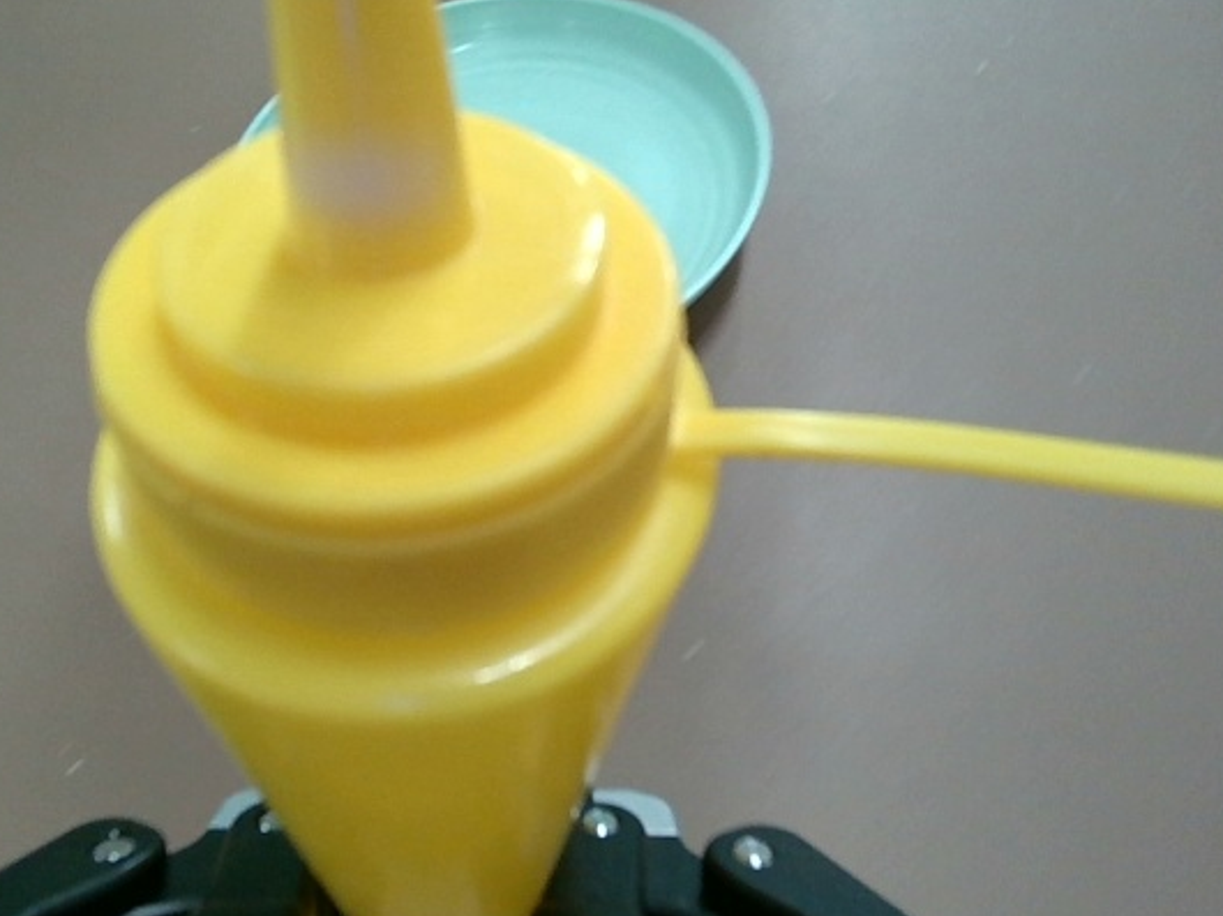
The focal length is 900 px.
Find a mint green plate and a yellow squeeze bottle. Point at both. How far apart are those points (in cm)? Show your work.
Mint green plate: at (614, 79), depth ≈ 35.9 cm
Yellow squeeze bottle: at (398, 513), depth ≈ 6.8 cm
Gap across the image ≈ 15.5 cm
Depth gap = 35.9 − 6.8 = 29.1 cm
Total distance = √(gap across the image² + depth gap²) = √(15.5² + 29.1²) = 33.0 cm
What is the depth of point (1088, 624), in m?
0.233
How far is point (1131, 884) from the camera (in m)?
0.202
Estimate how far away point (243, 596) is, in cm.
7.7
